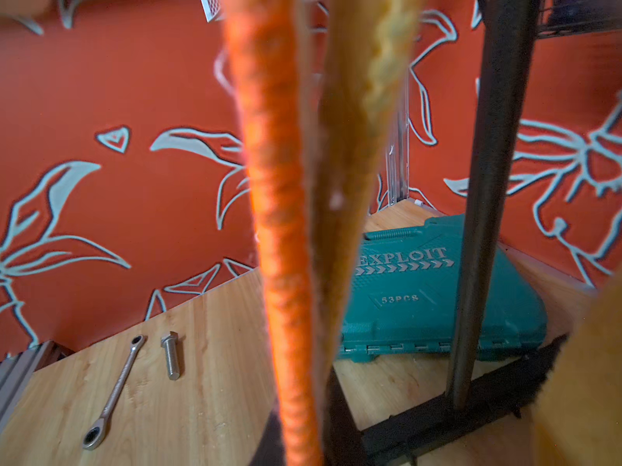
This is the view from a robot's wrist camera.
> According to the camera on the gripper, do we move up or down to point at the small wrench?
Down.
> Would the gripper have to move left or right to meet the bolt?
Left.
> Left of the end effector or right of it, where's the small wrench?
Left.
